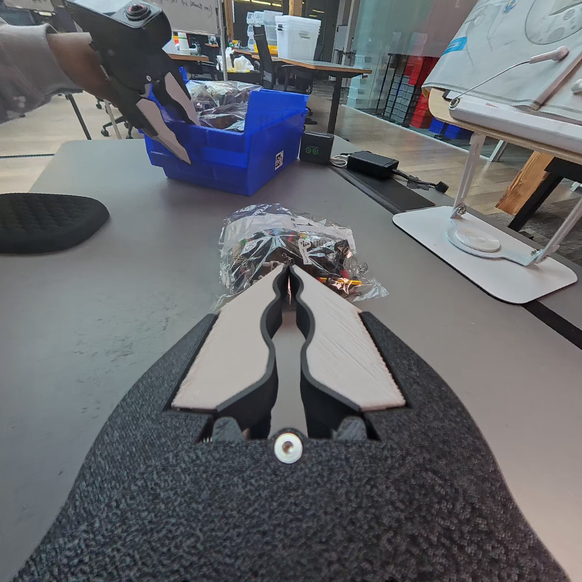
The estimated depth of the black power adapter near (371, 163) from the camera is fifty-six centimetres.
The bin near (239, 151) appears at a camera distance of thirty-eight centimetres.
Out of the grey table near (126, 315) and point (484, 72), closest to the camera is the grey table near (126, 315).
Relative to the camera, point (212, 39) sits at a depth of two hundred twenty-four centimetres.
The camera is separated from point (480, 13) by thirty-one centimetres.
